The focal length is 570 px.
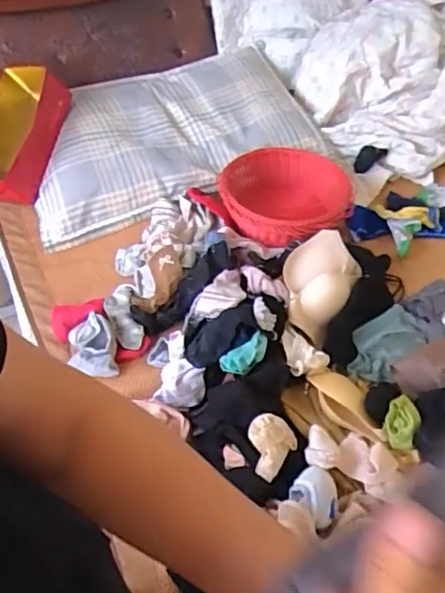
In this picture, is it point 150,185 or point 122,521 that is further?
point 150,185

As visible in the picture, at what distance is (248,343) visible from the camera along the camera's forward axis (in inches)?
36.72

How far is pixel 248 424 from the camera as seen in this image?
0.874 metres

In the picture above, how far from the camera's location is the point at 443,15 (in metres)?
1.331

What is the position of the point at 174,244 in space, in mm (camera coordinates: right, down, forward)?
(-95, -103, 1118)

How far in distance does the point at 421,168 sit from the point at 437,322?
432mm

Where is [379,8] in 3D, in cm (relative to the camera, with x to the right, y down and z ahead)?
(37.8, -69.2, 134.6)

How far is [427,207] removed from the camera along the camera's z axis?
1.234m

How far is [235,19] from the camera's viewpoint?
1450 mm

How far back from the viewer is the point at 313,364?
93.5cm

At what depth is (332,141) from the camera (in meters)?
1.348

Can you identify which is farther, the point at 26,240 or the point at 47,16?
the point at 47,16

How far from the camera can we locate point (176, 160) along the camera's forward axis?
50.55 inches

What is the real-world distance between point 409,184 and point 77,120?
0.757 meters

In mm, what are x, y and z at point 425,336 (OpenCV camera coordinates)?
(367, 72, 1016)

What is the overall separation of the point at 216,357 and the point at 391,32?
894 mm

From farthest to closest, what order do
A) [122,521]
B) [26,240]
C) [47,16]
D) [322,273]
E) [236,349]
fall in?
[47,16], [26,240], [322,273], [236,349], [122,521]

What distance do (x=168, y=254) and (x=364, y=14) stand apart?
0.828 metres

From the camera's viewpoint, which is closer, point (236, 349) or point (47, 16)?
point (236, 349)

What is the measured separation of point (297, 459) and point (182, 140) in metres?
0.797

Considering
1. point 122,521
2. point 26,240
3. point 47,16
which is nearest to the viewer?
point 122,521

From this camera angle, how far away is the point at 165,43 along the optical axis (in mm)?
1443

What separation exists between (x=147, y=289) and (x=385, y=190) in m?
0.593
